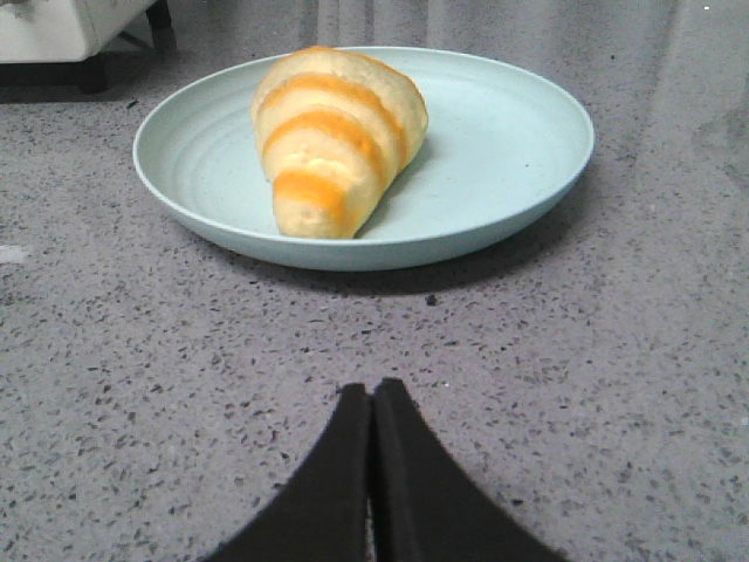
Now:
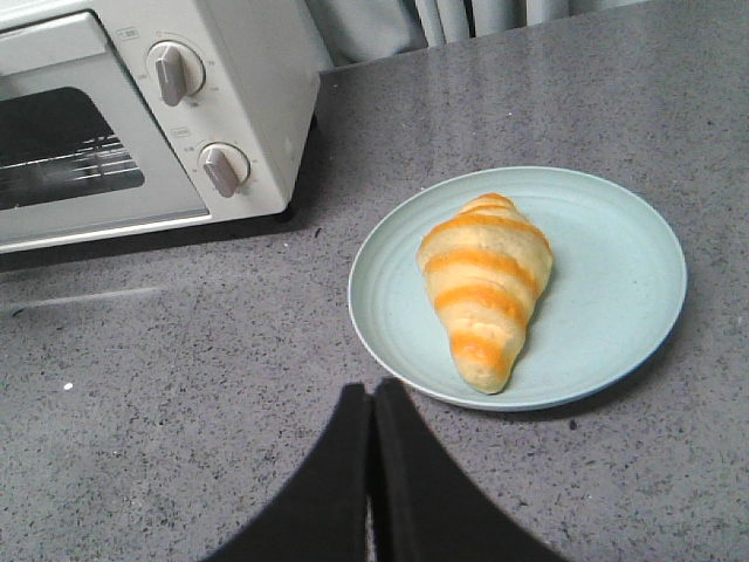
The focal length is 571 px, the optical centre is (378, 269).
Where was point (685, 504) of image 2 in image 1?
[587, 395]
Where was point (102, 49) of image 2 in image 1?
out of view
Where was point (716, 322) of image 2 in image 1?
[625, 208]
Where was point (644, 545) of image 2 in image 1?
[524, 447]
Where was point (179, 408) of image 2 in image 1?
out of view
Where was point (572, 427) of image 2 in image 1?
[431, 303]
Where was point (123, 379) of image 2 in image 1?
out of view
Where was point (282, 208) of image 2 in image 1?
[82, 56]
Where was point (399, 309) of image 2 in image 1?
[216, 173]
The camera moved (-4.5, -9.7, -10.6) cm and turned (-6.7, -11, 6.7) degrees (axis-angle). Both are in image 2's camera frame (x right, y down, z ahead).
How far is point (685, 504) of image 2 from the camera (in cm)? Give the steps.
Same point in image 1: (587, 395)
Lens distortion: small
With the camera's turn undone = (587, 395) rotated by (6.7, 11, -6.7) degrees = (728, 301)
Disparity in y = 301 − 504 = -203 px
Pixels from centre = 301 − 269 = 32 px
Depth = (focal length × move down − pixels from centre × move ahead) ÷ disparity = (571 × (-9.7) − 32 × (-10.6)) ÷ (-203) = (-5538.7 − (-339.2)) ÷ (-203) = -5199.5 ÷ (-203) = 25.6 cm
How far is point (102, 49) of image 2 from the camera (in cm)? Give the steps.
Same point in image 1: out of view, so can't triangulate
Estimated depth ≈ 37.3 cm
